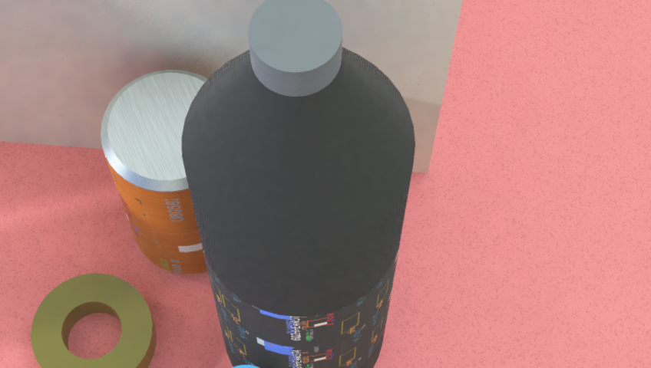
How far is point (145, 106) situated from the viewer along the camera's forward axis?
1.936 feet

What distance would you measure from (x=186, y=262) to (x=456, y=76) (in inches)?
7.99

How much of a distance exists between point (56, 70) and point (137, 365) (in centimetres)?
16.0

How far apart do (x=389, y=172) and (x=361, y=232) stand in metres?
0.024

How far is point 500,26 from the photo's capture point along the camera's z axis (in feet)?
2.469

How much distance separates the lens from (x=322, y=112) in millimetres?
407

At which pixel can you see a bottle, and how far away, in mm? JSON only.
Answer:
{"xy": [299, 192], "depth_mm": 426}

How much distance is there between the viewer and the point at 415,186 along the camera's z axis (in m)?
0.707

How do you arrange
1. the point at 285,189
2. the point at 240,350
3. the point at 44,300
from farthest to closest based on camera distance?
the point at 44,300
the point at 240,350
the point at 285,189

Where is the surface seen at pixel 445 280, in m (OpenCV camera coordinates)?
(0.067, 0.054, 0.684)

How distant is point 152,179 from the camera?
1.884 feet

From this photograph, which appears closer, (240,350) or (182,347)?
(240,350)

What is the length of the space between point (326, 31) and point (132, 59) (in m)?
0.248

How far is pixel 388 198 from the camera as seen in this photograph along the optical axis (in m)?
0.446

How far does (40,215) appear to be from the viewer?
27.48 inches

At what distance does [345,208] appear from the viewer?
1.426 ft

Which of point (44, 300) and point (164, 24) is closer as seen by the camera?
point (164, 24)

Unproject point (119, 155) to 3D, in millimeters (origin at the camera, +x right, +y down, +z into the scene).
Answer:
(-98, -14, 579)
